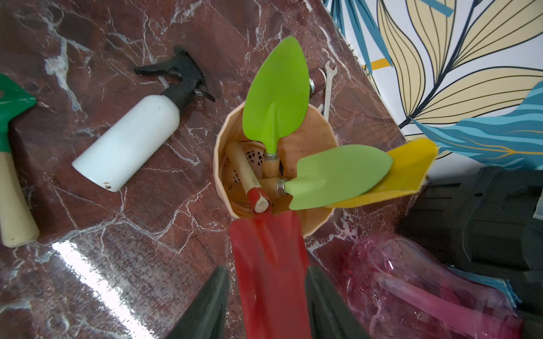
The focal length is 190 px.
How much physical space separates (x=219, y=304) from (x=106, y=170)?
7.65 inches

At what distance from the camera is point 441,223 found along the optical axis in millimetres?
324

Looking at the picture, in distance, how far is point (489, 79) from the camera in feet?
1.062

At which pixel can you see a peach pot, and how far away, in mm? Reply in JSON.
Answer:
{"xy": [317, 216], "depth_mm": 195}

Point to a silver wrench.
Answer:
[328, 85]

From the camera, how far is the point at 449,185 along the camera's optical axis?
403mm

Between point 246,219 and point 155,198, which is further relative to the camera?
point 155,198

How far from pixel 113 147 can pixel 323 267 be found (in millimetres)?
337

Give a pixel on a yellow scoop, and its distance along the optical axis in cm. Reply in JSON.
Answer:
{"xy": [409, 170], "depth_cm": 13.9}

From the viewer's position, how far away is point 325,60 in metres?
0.388

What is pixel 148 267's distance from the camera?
23.5 centimetres

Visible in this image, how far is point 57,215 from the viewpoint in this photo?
21.1 centimetres

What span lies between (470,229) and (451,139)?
209 millimetres

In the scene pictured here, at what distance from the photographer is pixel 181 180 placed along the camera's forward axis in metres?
0.262

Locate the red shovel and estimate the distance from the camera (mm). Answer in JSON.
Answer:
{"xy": [270, 263], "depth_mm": 152}

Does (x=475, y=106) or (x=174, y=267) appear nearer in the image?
(x=174, y=267)

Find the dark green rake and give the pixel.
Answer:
(12, 100)

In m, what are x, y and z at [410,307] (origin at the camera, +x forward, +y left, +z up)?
(0.245, -0.185, -0.170)

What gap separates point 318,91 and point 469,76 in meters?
0.270

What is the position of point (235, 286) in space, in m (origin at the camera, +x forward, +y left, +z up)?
(0.269, 0.044, -0.158)

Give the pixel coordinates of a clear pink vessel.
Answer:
(425, 288)

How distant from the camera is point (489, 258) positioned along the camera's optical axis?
267 mm

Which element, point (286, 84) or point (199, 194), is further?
point (199, 194)
